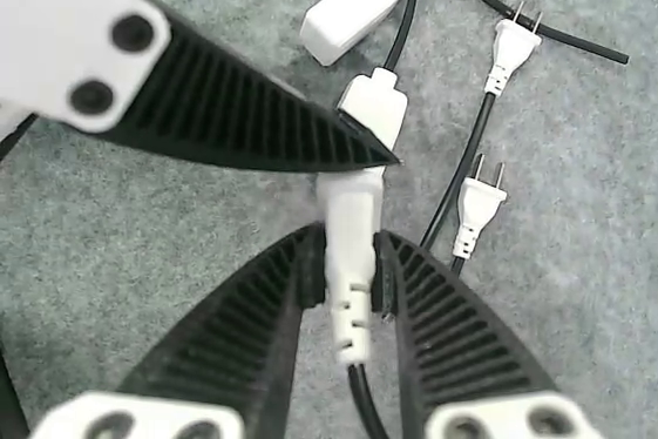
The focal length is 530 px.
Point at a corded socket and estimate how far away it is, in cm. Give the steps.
Location: (375, 106)
Edges: (352, 79), (402, 120)
Apparent size = √((402 - 352)² + (120 - 79)²) = 65 px
Physical size ≈ 2.9 cm
Distance from the camera = focal length · physical size / apparent size = 530 · 2.9 / 65 = 23.6 cm
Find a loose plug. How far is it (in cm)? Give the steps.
Location: (511, 46)
Edges: (495, 39), (524, 62)
Apparent size = √((524 - 495)² + (62 - 39)²) = 37 px
Physical size ≈ 2.0 cm
Distance from the camera = focal length · physical size / apparent size = 530 · 2.0 / 37 = 28.6 cm
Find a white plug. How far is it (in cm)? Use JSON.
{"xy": [350, 206], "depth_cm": 11.1}
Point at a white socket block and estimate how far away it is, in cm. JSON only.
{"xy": [352, 13], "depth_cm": 23.3}
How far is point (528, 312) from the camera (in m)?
0.28
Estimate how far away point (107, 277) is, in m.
0.22
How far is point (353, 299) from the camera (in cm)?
10.3
